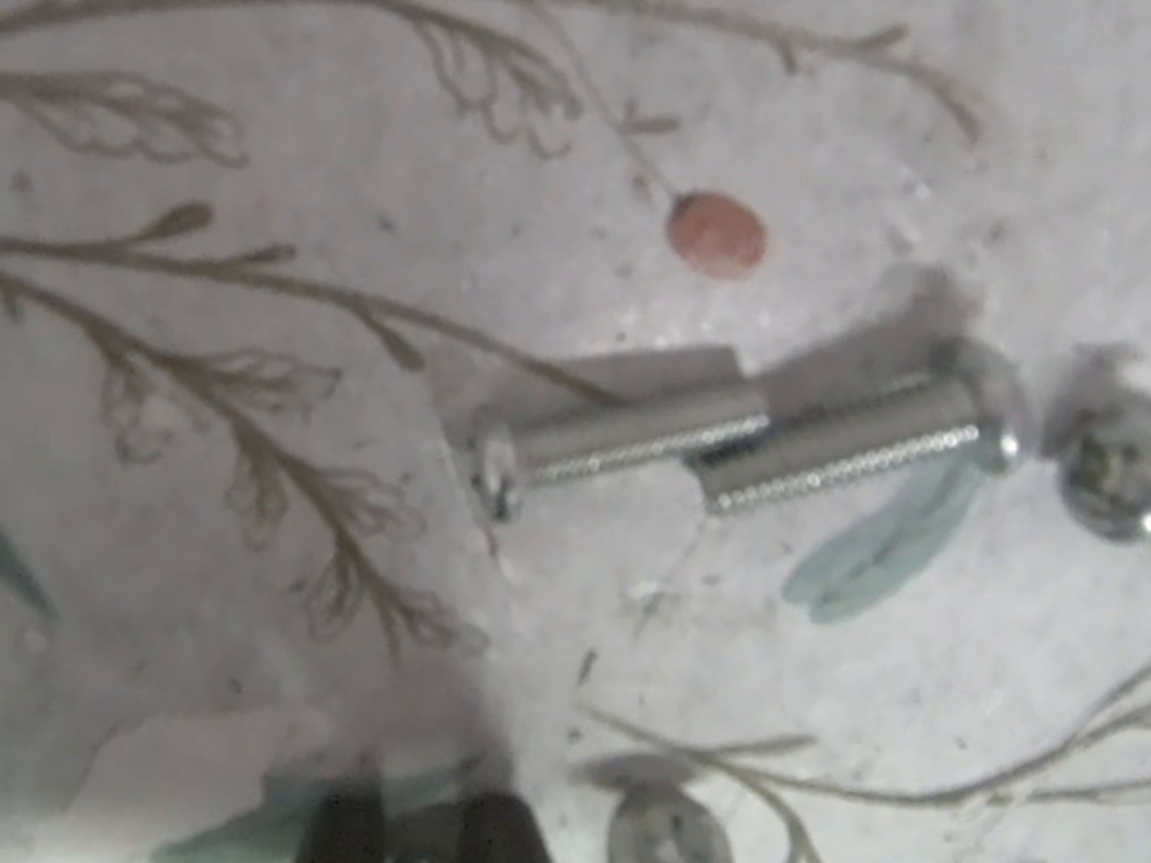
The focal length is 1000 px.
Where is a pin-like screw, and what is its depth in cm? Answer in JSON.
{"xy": [958, 409], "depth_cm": 8.0}
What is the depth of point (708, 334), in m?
0.074
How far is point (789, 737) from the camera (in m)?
0.096
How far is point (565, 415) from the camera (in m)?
0.076
